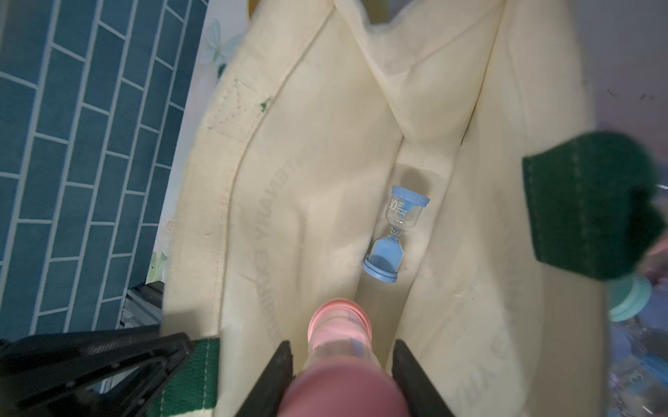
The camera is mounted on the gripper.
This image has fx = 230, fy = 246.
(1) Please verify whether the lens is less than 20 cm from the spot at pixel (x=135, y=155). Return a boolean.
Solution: false
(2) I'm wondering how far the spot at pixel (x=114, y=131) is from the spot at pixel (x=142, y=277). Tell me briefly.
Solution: Best guess: 29.6 cm.
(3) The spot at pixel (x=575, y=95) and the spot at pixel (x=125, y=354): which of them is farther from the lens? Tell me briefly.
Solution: The spot at pixel (x=125, y=354), it's more distant.
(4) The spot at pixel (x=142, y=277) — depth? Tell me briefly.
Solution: Roughly 52.9 cm from the viewpoint.
